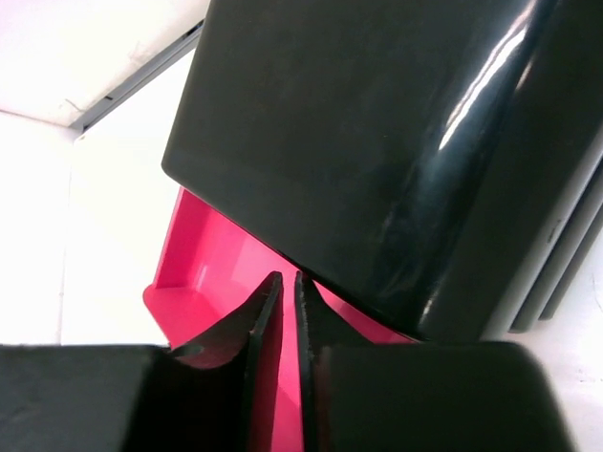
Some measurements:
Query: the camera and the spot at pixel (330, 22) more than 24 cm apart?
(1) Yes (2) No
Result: 2
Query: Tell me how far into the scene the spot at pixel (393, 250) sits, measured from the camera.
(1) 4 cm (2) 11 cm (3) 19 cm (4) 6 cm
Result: 2
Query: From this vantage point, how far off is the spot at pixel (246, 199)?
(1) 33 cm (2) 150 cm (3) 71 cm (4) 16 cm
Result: 4
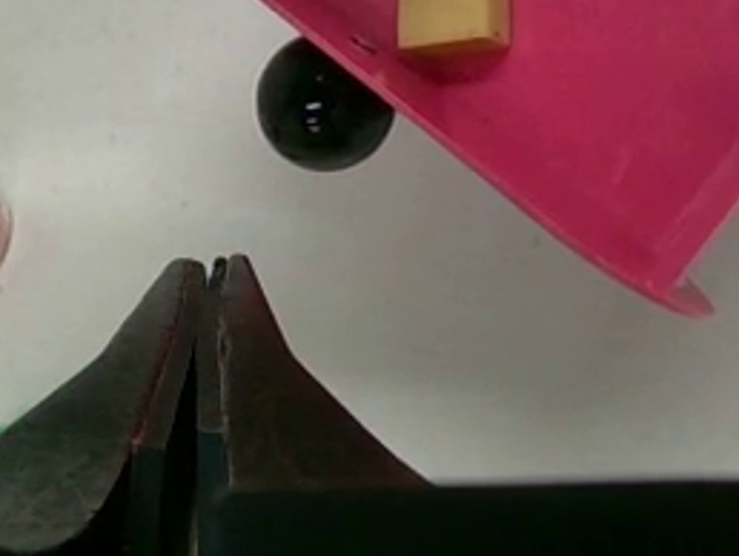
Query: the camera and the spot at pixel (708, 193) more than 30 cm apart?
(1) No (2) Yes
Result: 1
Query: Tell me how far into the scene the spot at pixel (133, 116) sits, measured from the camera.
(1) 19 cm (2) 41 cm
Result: 2
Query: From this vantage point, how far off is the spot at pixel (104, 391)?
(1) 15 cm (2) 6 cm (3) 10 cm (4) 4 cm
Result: 3
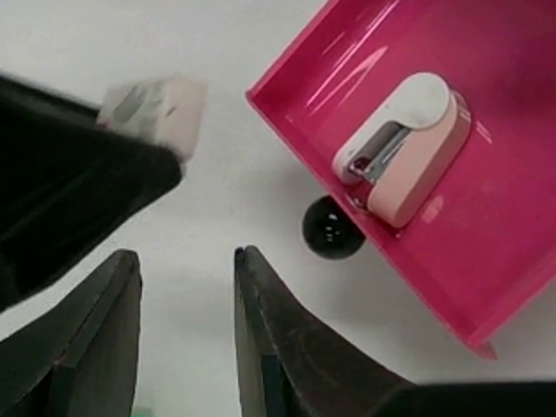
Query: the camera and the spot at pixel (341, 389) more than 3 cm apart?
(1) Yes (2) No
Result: 1
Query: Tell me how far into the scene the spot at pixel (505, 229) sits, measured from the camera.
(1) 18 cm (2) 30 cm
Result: 2
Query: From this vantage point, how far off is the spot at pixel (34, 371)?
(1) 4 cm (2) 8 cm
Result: 2
